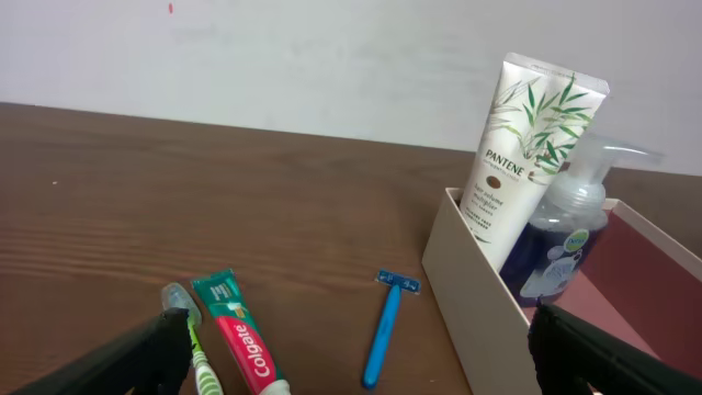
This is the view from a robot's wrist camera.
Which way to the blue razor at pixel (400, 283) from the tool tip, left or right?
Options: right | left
right
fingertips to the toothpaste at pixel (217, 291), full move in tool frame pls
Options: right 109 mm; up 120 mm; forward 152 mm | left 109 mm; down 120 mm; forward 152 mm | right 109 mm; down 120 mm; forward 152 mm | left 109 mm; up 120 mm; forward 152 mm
left 109 mm; down 120 mm; forward 152 mm
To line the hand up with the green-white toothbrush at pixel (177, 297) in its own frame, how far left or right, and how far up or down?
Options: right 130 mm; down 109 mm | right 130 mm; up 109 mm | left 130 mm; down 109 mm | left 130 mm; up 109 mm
left 130 mm; down 109 mm
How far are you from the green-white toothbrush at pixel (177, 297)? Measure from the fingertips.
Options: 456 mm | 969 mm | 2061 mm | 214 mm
214 mm
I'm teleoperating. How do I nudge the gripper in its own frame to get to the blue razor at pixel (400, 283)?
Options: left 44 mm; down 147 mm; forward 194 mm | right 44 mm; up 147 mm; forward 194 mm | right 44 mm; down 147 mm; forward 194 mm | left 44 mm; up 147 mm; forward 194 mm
right 44 mm; down 147 mm; forward 194 mm
